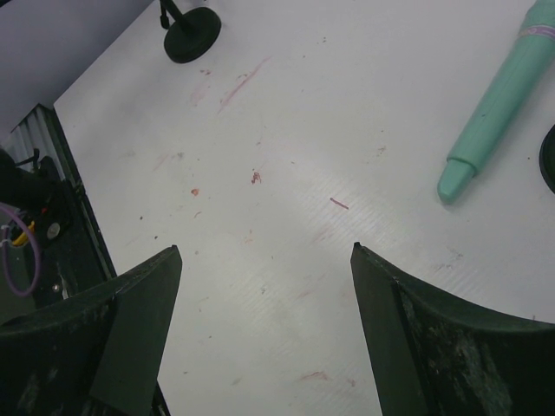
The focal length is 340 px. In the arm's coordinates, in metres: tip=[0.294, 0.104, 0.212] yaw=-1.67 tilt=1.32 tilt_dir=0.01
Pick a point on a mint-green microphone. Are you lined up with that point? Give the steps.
Mint-green microphone: pixel (531, 56)
Spot straight below the gripper: (359, 312)
Error right in the picture ≈ 0.182 m
Error up in the picture ≈ 0.201 m
Picture right, in the arm's axes = (cos(yaw), sin(yaw)) = (cos(-1.67), sin(-1.67)) = (-0.099, -0.995)
Picture up, in the arm's axes = (-sin(yaw), cos(yaw)) = (0.995, -0.099)
Move = error right × picture right + error up × picture up = 0.182 × (-0.099, -0.995) + 0.201 × (0.995, -0.099) = (0.182, -0.201) m
Target = tip + move = (0.294, 0.104) + (0.182, -0.201) = (0.476, -0.097) m
Distance to move = √(0.182² + (-0.201)²) = 0.271 m
Lined up (within 0.02 m)? 0.271 ≥ 0.02, so no
